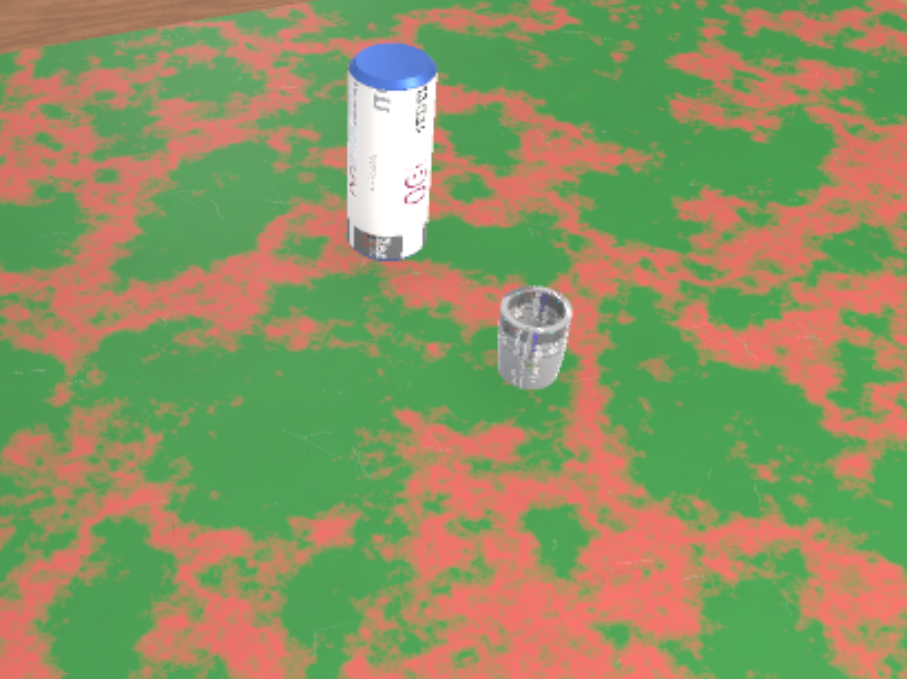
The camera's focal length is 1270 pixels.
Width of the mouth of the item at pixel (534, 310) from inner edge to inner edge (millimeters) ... 33 mm
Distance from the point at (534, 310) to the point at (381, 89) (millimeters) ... 158 mm
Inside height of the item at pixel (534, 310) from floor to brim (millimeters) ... 45 mm
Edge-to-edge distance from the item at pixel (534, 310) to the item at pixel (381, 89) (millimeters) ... 103 mm
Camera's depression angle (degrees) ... 41°
